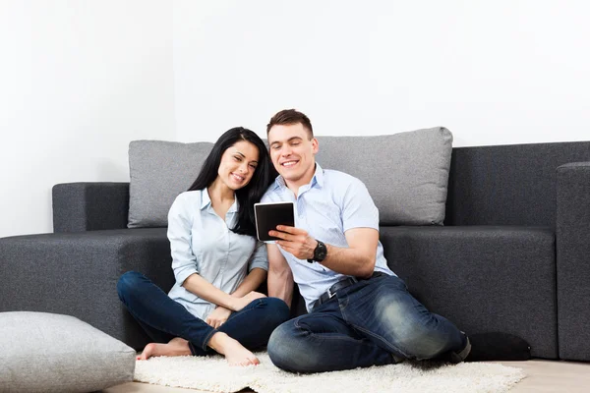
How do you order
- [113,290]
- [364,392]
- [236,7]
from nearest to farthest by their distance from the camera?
[364,392] → [113,290] → [236,7]

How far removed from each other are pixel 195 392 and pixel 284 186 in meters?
0.87

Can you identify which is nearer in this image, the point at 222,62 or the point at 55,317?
the point at 55,317

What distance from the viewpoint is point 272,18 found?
438cm

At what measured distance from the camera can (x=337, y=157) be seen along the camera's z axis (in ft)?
11.6

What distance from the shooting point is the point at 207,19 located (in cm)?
462

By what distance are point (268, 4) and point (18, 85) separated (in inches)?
55.1

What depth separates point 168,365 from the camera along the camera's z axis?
8.88 feet

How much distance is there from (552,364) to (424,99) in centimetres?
159

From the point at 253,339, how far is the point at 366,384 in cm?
65

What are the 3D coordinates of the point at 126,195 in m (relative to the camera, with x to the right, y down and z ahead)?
(-0.82, -0.01, 3.94)

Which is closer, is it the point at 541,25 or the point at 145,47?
the point at 541,25

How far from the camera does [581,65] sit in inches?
137

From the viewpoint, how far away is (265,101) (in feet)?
14.4

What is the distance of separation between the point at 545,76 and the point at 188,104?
2068mm

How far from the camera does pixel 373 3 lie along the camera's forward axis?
13.2 feet

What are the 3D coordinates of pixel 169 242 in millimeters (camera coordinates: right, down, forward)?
(-493, 180, 3178)

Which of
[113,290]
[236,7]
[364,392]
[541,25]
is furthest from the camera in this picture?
[236,7]

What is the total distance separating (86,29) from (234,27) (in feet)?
2.69

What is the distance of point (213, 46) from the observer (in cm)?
461

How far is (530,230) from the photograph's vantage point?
9.37 ft

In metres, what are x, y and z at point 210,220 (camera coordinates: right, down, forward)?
(-0.32, 0.09, 3.05)

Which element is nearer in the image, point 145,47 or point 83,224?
point 83,224
